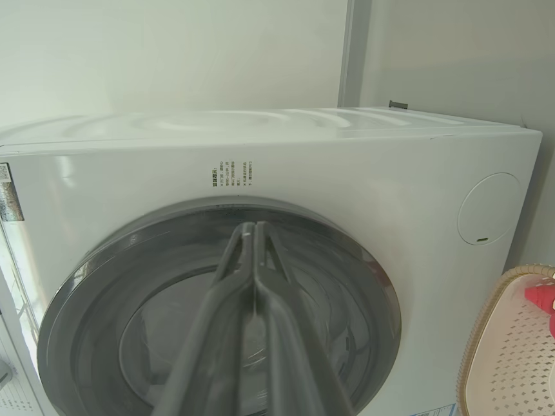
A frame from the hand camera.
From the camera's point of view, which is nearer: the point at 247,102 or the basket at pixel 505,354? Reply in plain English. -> Comparing how far the point at 247,102 and the basket at pixel 505,354 are from the camera, the nearer is the basket at pixel 505,354.
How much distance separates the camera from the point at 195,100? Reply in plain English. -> Looking through the camera, the point at 195,100 is about 0.966 metres away.
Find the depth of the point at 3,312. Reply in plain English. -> The point at 3,312 is at a depth of 0.413 metres.
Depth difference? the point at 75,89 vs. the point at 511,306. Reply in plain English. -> Compared with the point at 511,306, the point at 75,89 is farther from the lens by 0.470 metres.
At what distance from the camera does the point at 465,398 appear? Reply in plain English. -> Looking through the camera, the point at 465,398 is about 0.462 metres away.
